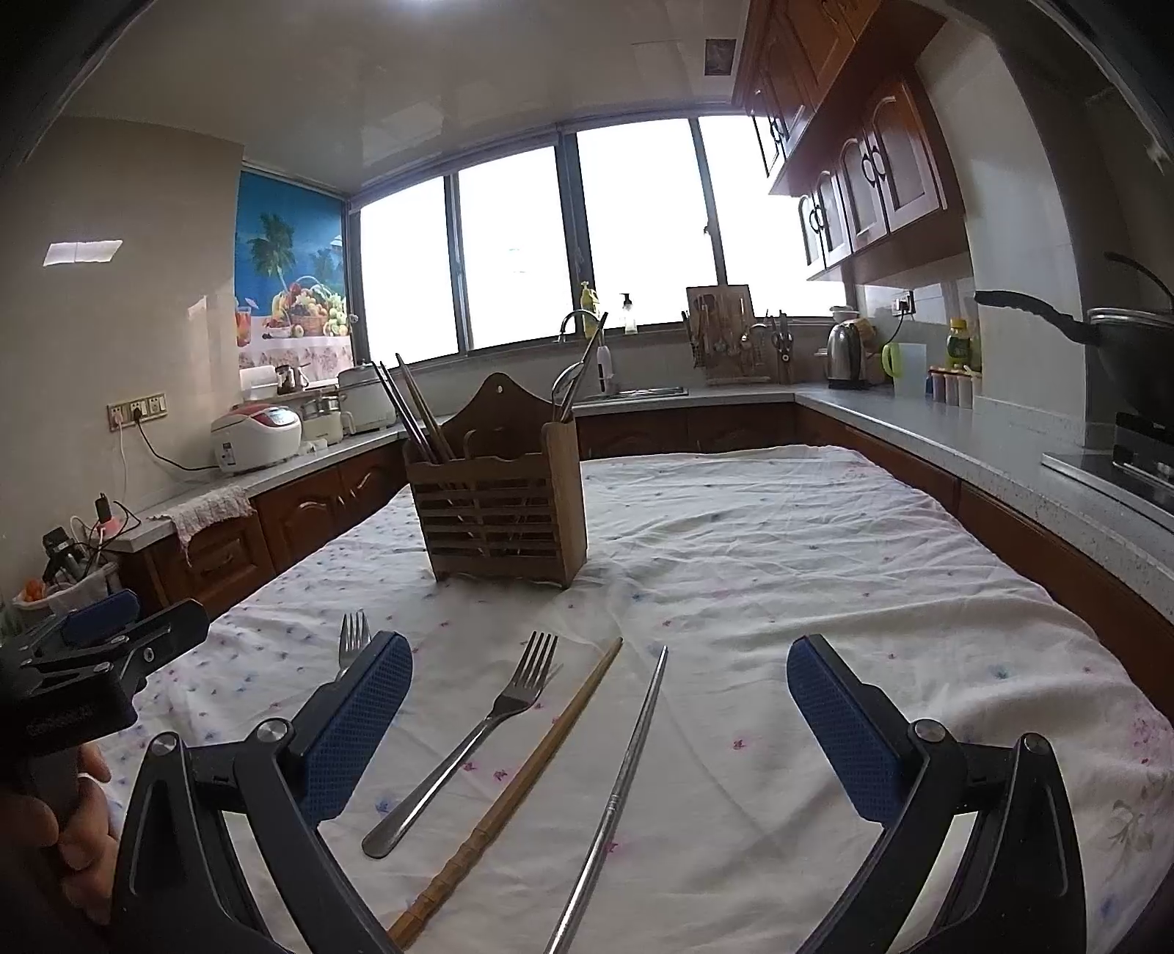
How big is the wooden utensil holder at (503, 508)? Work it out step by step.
Actual span ≈ 18.4 cm
Opposite edges: (485, 381), (502, 577)
Span in the image = √((502 − 485)² + (577 − 381)²) = 197 px
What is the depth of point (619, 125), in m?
1.683
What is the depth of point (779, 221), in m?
1.716
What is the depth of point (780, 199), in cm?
166.7
